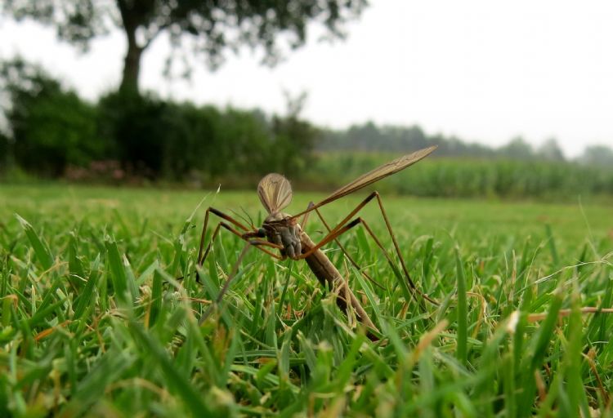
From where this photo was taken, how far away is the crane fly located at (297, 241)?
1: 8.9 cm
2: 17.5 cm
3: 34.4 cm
1
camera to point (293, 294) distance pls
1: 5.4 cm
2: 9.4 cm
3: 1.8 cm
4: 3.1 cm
2
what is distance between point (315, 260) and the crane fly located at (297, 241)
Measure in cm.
0.3 cm
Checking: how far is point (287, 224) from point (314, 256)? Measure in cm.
0.6 cm
